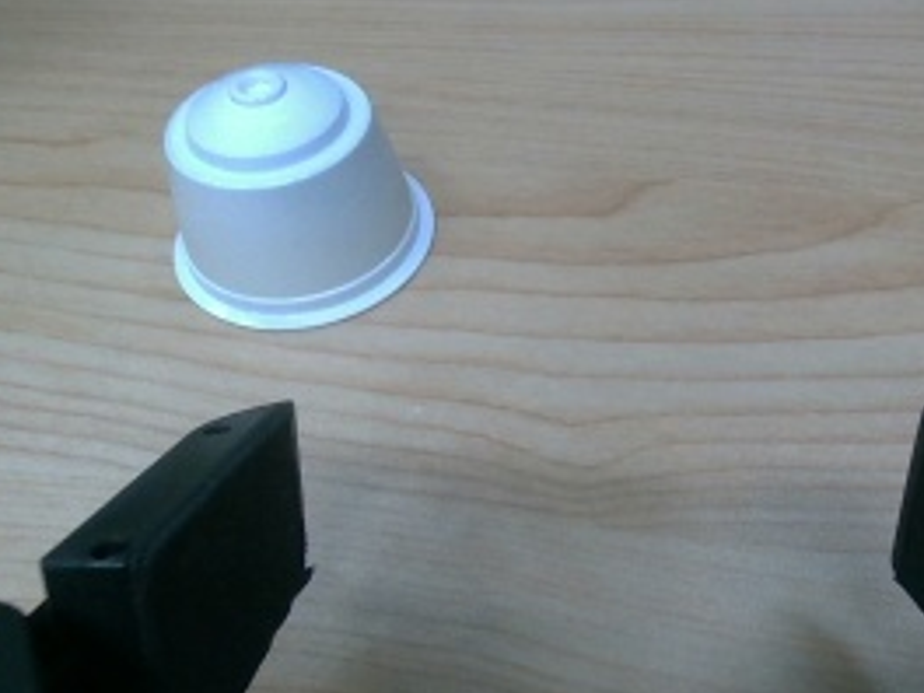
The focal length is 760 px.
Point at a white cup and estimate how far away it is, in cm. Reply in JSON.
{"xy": [299, 204], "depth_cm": 13.1}
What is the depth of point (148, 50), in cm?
20.3
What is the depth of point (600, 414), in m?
0.133
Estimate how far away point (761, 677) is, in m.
0.107
